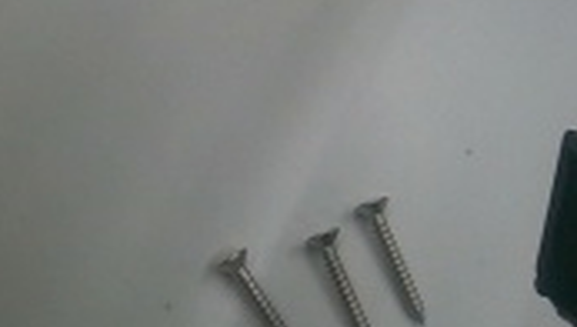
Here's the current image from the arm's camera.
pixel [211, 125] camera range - 16 cm
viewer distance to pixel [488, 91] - 18 cm
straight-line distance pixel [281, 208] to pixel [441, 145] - 4 cm
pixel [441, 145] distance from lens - 17 cm
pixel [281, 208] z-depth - 15 cm
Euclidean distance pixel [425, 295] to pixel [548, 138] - 5 cm
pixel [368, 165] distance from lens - 16 cm
